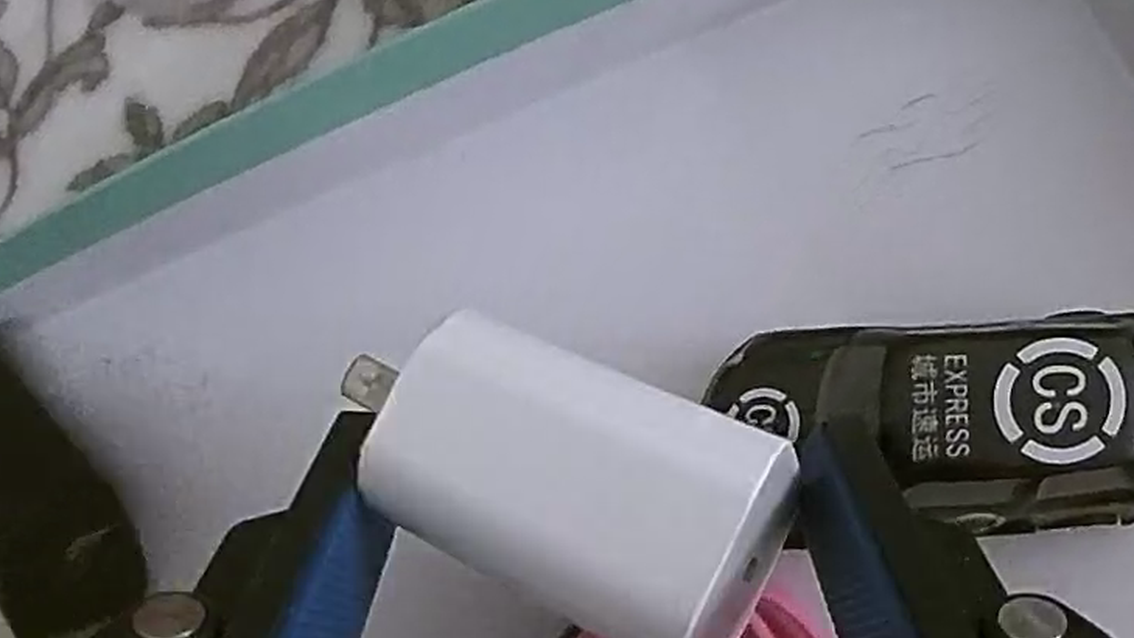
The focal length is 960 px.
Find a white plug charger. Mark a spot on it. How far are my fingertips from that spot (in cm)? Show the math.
Where the fingertips would meet: at (596, 445), depth ≈ 12.9 cm
White plug charger: at (644, 514), depth ≈ 8.9 cm
Ahead = object depth - fingertip depth = 8.9 - 12.9 = -4.0 cm
Right of the fingertips ≈ 0.4 cm
Down from the fingertips ≈ -0.4 cm
Distance = √(ahead² + right² + down²) = √((-4.0)² + 0.4² + (-0.4)²) = 4.0 cm
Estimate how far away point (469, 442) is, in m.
0.097
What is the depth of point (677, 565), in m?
0.086
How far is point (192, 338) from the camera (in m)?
0.184
